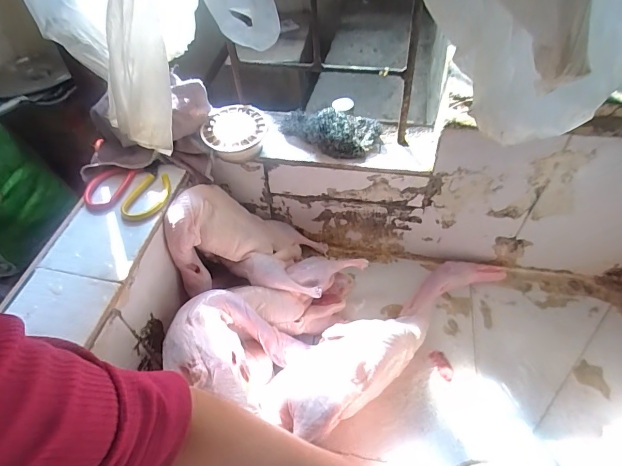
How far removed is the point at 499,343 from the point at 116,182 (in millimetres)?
619

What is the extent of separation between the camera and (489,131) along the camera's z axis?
30.1cm

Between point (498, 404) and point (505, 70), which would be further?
point (498, 404)

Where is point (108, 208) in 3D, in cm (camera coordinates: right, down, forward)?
(-26.2, -3.1, 50.7)

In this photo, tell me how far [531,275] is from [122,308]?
0.637m

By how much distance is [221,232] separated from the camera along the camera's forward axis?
568 mm

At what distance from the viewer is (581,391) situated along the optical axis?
56.2 centimetres

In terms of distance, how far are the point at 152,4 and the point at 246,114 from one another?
8.65 inches

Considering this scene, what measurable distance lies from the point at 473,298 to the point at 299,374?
321 mm

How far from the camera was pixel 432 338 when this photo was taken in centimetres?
62.6

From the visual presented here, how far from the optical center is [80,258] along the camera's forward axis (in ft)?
1.511

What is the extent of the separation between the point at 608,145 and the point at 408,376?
40.4cm

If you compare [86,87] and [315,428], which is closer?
[315,428]

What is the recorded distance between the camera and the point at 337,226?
68.0cm

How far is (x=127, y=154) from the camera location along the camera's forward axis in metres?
0.545

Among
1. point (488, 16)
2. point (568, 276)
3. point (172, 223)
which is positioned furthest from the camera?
point (568, 276)

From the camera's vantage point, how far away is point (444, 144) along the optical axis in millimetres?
516

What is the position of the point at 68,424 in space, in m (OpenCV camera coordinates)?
(-0.127, 0.101, 0.206)

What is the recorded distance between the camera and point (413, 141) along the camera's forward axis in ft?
1.952

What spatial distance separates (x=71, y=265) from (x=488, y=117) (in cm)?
45.9

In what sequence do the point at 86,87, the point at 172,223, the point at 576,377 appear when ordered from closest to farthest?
1. the point at 172,223
2. the point at 576,377
3. the point at 86,87

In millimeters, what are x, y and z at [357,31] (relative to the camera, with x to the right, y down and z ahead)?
(127, -550, 1066)
